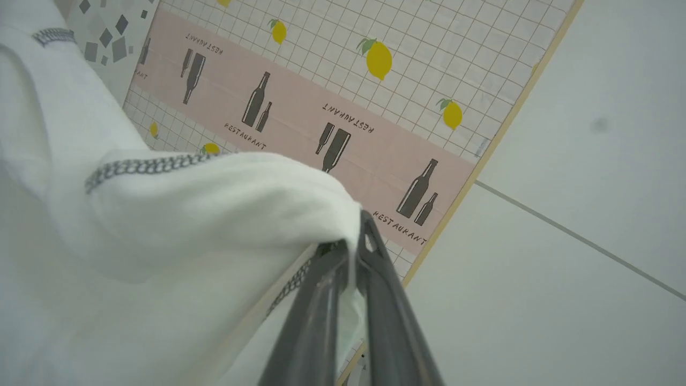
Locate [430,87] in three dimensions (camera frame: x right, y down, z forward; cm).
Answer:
(24.7, -28.8, 72.4)

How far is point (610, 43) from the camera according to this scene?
2.429ft

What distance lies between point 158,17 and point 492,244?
4.790 ft

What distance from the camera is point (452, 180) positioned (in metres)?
0.732

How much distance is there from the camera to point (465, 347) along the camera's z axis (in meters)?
0.924

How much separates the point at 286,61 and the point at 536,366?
51.80 inches

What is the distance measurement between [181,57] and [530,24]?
1108mm

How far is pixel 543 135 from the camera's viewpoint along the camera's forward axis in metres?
0.818

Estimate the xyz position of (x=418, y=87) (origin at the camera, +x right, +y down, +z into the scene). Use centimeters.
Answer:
(21.5, -29.0, 73.4)

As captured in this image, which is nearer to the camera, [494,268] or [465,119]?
[465,119]

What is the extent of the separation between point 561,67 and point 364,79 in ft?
2.031

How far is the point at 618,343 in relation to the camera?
0.790m

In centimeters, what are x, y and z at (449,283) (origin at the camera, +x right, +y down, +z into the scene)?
(38.4, 32.7, 92.6)

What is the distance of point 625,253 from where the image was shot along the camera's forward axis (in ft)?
2.548

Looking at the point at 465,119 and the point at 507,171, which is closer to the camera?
the point at 465,119

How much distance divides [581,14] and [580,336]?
1018 mm

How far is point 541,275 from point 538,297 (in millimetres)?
75

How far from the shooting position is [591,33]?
0.754 m

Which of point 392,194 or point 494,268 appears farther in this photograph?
point 494,268

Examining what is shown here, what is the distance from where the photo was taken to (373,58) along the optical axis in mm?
759

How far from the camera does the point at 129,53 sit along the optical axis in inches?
39.80
